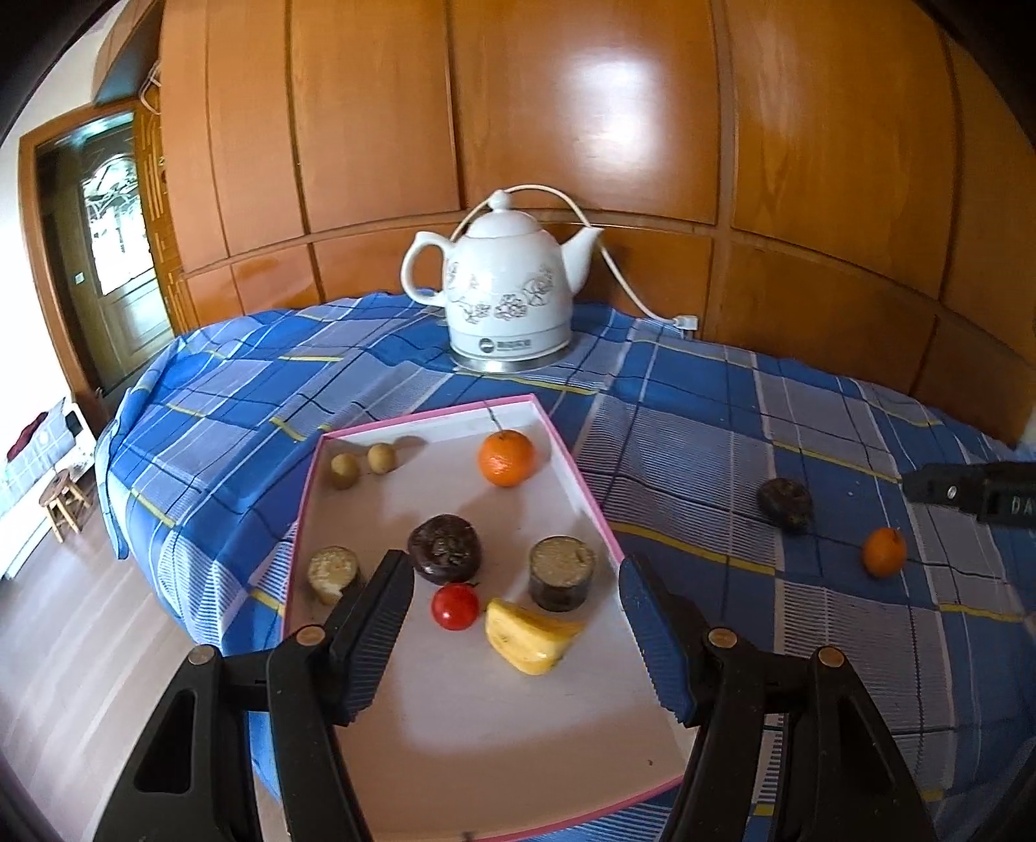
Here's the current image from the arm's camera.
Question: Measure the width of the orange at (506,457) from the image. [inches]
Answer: 1.7in

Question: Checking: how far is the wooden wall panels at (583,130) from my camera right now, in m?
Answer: 0.402m

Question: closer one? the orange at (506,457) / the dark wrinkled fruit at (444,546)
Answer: the dark wrinkled fruit

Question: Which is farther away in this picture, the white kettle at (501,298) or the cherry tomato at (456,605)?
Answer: the white kettle

